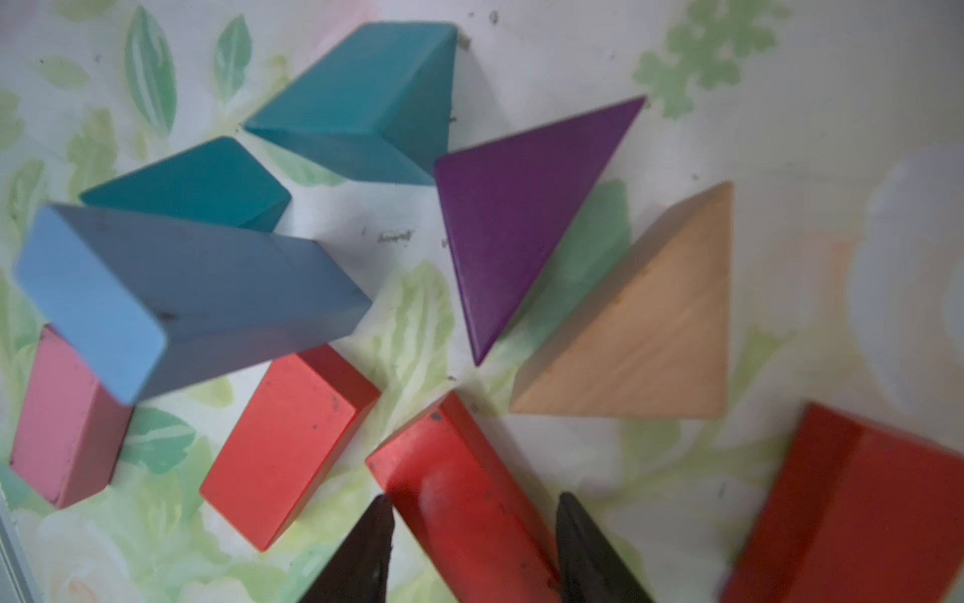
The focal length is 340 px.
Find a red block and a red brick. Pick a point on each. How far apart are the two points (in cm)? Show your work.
Red block: pixel (483, 534), depth ≈ 9.2 cm
Red brick: pixel (313, 400), depth ≈ 10.0 cm
Offset in the image plane ≈ 6.0 cm
Depth offset = 10.0 − 9.2 = 0.8 cm
Total distance = √(offset in the image plane² + depth offset²) = √(6.0² + 0.8²) = 6.1 cm
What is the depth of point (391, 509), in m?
0.09
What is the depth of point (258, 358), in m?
0.08
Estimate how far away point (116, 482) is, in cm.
14.1
